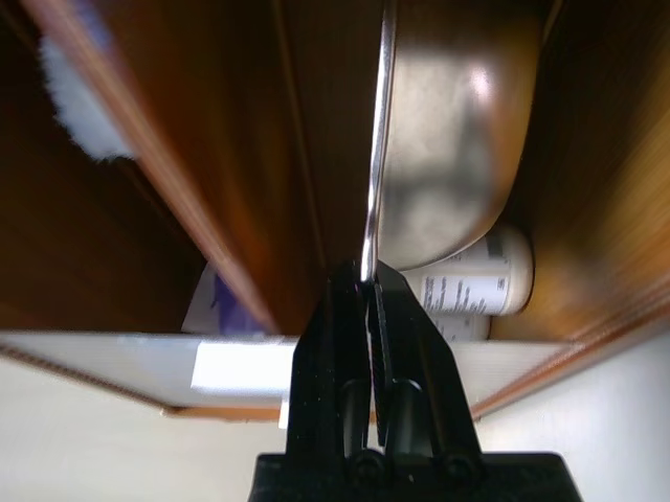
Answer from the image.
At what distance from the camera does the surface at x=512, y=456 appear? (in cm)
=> The depth is 6.2cm.
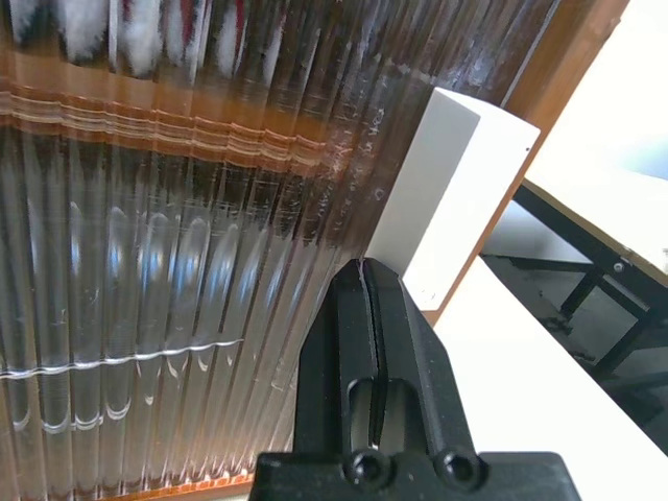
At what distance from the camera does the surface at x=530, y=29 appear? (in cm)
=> The depth is 10.3cm.
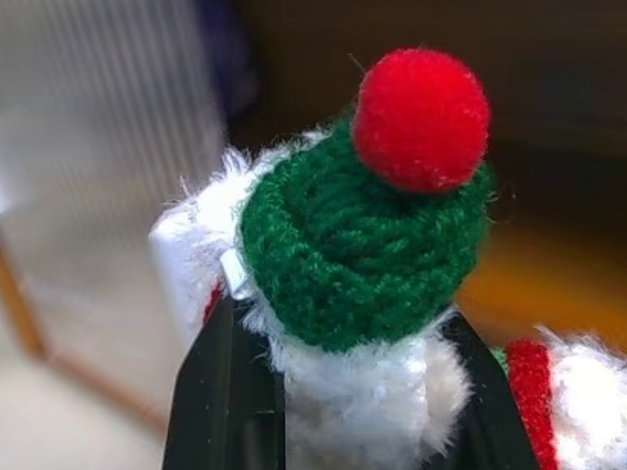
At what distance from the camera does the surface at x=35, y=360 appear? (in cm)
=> The depth is 42.0cm.
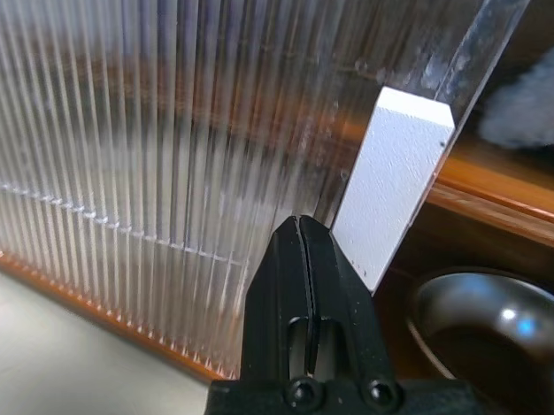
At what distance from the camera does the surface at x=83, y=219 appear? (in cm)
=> The depth is 22.4cm.
